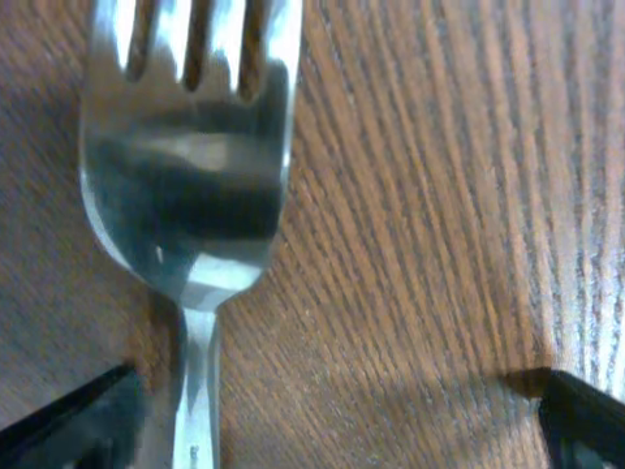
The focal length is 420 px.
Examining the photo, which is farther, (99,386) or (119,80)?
(99,386)

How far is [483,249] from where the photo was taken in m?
0.077

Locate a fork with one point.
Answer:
[189,145]

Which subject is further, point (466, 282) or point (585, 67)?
point (466, 282)

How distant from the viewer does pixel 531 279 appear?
7.9 centimetres

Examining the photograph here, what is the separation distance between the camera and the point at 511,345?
3.46 inches

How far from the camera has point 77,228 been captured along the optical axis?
79 mm

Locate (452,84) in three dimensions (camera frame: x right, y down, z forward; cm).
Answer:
(2.1, -2.3, 6.3)

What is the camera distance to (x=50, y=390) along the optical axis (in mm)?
101

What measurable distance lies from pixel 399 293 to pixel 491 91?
0.040m

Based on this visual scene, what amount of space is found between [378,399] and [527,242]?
49 mm

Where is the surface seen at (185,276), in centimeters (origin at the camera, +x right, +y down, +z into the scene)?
(-2.0, 0.7, 6.9)

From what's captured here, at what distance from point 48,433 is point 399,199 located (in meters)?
0.067

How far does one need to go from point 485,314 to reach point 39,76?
88 millimetres

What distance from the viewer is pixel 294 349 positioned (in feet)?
0.299

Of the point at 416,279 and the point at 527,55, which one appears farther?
the point at 416,279

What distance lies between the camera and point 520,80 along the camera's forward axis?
0.062 metres

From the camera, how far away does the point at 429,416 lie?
0.328ft
